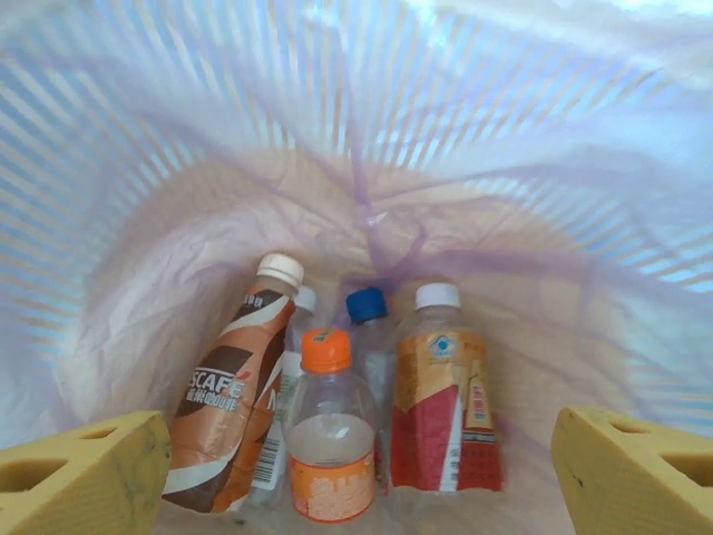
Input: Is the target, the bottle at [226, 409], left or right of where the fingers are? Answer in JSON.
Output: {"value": "left"}
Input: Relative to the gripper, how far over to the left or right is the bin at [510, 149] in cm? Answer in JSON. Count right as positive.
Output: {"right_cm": 5.6}
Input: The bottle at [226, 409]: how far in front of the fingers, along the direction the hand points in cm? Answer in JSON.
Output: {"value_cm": 12.2}
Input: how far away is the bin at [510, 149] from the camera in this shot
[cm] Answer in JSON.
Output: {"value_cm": 16.3}
